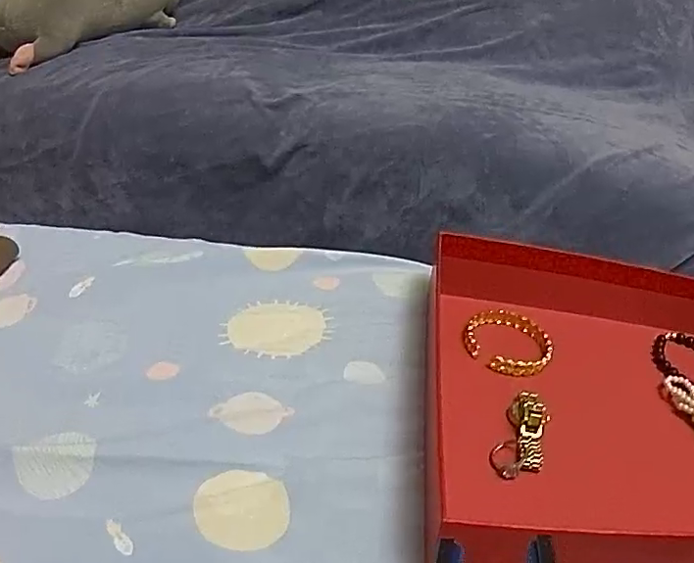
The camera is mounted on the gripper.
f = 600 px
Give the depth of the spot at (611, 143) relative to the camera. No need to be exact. about 84 cm
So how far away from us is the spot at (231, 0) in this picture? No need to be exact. about 122 cm
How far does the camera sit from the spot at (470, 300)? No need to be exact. about 42 cm
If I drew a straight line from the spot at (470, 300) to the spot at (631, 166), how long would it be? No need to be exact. about 54 cm
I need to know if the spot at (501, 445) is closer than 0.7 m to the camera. yes
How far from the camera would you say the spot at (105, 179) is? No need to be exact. about 89 cm
